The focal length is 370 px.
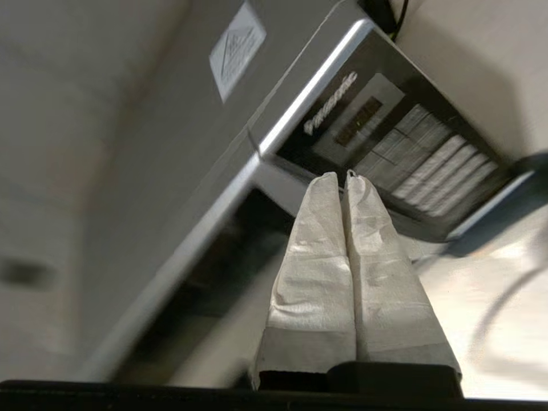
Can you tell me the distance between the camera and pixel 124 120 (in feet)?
1.945

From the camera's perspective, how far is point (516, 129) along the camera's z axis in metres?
0.376

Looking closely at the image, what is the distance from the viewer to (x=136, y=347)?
1.087ft

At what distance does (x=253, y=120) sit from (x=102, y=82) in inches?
16.11

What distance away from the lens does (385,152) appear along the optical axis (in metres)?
0.256

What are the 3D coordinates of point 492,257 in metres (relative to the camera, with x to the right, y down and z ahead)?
(0.229, 0.055, 0.364)

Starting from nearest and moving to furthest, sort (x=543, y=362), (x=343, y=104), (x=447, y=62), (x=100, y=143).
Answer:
(x=343, y=104) → (x=543, y=362) → (x=447, y=62) → (x=100, y=143)

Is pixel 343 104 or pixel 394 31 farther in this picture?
pixel 394 31

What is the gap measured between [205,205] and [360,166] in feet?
0.375

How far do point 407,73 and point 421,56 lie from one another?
1.107 feet

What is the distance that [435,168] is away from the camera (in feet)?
0.937

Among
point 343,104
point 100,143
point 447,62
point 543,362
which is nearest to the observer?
point 343,104

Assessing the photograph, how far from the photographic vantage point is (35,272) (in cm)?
79.5

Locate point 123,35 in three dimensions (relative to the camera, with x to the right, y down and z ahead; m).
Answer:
(-0.203, -0.229, 0.506)

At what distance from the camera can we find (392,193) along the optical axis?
0.287 meters

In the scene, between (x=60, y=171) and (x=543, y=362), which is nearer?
(x=543, y=362)

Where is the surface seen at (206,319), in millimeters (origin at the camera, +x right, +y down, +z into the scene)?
(-63, 106, 345)

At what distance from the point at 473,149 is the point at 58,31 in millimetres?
512

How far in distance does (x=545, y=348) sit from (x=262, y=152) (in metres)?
0.311

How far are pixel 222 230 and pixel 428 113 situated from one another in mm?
167

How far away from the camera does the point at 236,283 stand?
32.4cm

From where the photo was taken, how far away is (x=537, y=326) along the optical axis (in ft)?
1.038

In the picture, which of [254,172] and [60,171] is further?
[60,171]
